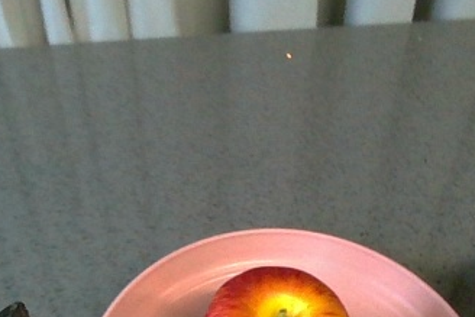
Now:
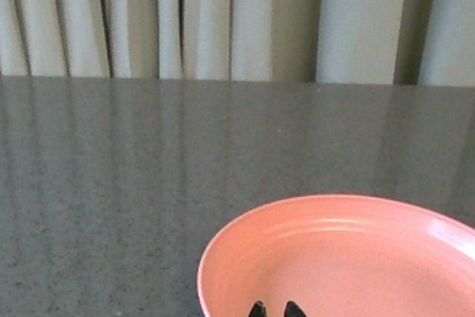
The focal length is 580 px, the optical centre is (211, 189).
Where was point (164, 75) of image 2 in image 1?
[53, 39]
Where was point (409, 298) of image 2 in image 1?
out of view
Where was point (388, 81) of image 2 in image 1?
[311, 24]
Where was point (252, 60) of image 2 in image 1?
[154, 13]
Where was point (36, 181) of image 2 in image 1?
out of view
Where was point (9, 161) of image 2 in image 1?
out of view
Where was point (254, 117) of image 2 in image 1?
[158, 95]
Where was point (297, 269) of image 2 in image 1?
out of view
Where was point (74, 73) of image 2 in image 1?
out of view
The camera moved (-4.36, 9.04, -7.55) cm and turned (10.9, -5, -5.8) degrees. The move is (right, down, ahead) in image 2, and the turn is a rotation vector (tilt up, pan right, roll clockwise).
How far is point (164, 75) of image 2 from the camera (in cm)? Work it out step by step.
In image 1: (53, 39)
Lens distortion: small
Corrected for the turn = (53, 39) rotated by (-10.9, 5, 5.8) degrees = (120, 142)
Parallax in y = 142 − 75 = 67 px
Pixels from centre = 142 − 189 = -47 px
Depth = (focal length × move down − pixels from centre × move ahead) ÷ parallax = (580 × 9.04 − (-47) × (-7.55)) ÷ 67 = (5243.2 − 354.85) ÷ 67 = 4888.35 ÷ 67 = 73.0 cm
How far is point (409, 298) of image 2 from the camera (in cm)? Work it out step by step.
In image 1: out of view, so can't triangulate
Depth by eye ≈ 35.0 cm
